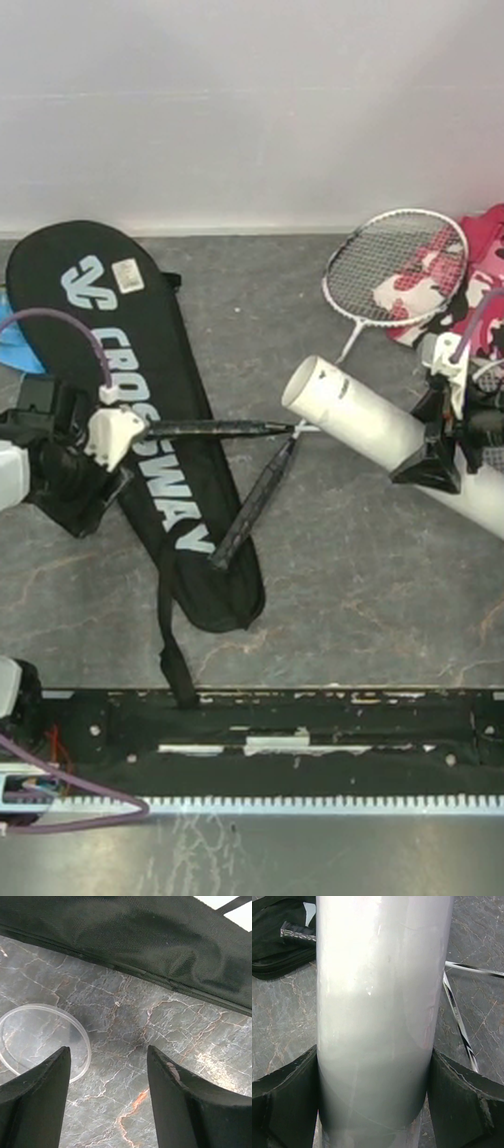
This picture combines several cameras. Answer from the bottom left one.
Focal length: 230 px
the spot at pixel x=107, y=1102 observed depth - 19 centimetres.
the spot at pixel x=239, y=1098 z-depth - 7 centimetres.
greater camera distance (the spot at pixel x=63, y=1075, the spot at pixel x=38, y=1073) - The spot at pixel x=63, y=1075.
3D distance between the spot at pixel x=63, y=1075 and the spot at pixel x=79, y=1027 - 4 centimetres.
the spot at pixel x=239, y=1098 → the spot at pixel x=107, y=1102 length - 13 centimetres.
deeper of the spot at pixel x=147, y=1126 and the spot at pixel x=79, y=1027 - The spot at pixel x=147, y=1126.
